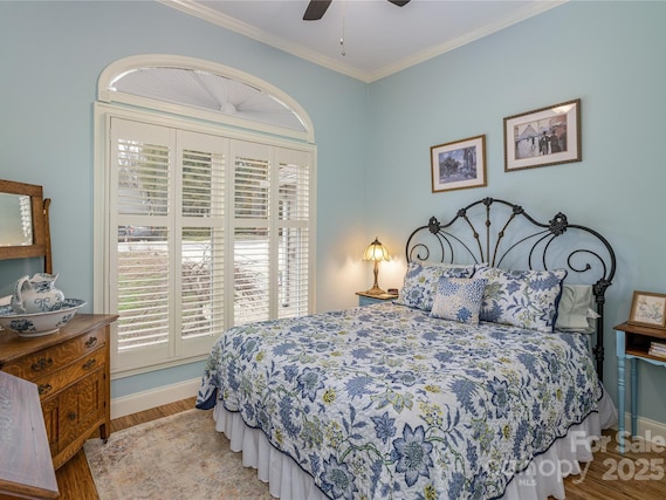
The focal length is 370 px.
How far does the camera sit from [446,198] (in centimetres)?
363

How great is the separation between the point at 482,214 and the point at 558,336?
133cm

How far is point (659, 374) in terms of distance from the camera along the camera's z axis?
2490 millimetres

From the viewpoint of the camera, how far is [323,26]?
126 inches

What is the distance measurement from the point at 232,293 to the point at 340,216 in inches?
59.3

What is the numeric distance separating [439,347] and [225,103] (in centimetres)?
261

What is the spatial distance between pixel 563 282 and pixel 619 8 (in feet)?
6.20

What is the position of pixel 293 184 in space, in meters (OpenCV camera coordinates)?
(-0.40, -0.64, 3.63)

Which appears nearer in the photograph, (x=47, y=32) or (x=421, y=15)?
(x=47, y=32)

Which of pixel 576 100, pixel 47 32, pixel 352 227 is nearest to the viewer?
pixel 47 32

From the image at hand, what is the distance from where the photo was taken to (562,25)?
2.86 metres

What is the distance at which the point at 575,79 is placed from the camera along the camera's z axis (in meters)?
2.80

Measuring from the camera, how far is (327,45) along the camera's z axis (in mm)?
3546

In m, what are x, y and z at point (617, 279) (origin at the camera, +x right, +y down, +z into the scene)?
(1.93, 0.20, 2.62)

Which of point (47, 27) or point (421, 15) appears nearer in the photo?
point (47, 27)

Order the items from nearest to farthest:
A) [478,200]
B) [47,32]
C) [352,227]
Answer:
[47,32]
[478,200]
[352,227]

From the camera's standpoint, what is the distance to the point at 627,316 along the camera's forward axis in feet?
8.48

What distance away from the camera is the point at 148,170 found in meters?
2.72

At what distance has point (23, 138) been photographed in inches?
88.5

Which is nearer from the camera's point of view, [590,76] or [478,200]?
[590,76]

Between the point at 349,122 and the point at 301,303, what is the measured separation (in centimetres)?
208

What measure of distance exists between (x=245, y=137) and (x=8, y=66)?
1.61 meters

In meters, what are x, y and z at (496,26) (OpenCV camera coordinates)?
(1.38, -1.89, 3.20)
